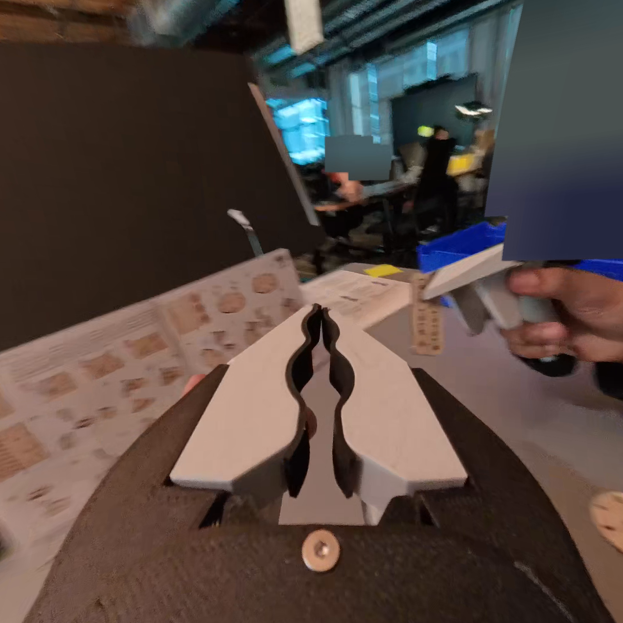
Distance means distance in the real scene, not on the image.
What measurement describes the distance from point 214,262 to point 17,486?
0.896 ft

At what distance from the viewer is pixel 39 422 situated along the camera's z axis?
0.269 m

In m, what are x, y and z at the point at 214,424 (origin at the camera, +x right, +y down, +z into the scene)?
(-0.023, 0.028, 0.075)

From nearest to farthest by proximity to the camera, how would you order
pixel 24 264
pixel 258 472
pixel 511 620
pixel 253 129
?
1. pixel 511 620
2. pixel 258 472
3. pixel 24 264
4. pixel 253 129

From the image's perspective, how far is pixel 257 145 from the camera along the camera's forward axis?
47.0 centimetres

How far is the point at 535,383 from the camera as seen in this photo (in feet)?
1.121

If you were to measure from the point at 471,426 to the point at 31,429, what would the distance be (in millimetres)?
340

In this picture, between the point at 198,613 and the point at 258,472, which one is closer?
the point at 198,613

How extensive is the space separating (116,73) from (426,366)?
19.74 inches

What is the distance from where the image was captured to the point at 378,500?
0.069 m

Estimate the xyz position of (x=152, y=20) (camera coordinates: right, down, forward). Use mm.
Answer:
(-1871, -3410, 4133)

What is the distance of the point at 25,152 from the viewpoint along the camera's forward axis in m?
0.327

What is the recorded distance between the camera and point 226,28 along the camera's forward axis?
17.687ft

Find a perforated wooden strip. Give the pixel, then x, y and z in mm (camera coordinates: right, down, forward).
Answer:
(427, 326), at (77, 11, 202)

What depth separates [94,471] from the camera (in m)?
0.284

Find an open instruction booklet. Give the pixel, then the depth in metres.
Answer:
(94, 367), 0.296 metres

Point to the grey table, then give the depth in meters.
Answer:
(520, 428), 0.291 meters

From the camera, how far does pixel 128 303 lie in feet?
1.115

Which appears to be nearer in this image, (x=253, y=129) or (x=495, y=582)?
(x=495, y=582)

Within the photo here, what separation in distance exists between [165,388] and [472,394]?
33.7cm
